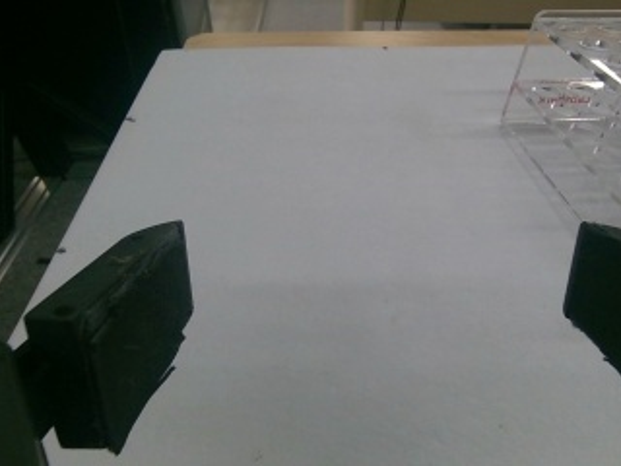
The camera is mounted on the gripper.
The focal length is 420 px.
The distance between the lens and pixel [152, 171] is 25.2 cm.
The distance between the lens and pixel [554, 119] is 27.3 cm.
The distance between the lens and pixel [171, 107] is 30.8 cm.
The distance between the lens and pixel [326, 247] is 20.6 cm.
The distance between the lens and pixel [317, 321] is 17.5 cm.
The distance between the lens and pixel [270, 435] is 14.3 cm.
